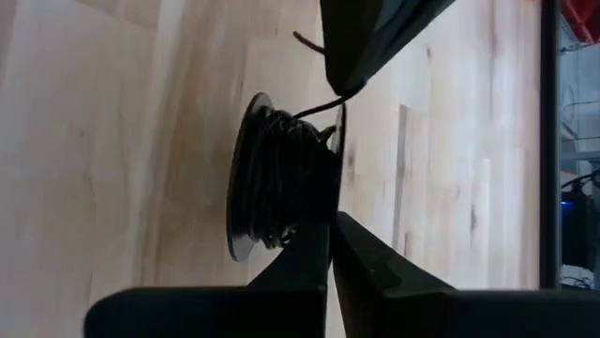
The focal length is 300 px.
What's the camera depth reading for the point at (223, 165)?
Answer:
5.9 in
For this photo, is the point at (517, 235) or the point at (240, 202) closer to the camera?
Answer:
the point at (240, 202)
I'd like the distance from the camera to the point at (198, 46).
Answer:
5.6 in
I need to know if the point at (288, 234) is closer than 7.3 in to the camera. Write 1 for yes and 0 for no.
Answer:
1
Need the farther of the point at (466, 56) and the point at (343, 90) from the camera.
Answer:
the point at (466, 56)
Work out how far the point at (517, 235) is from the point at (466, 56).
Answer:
9.4 in
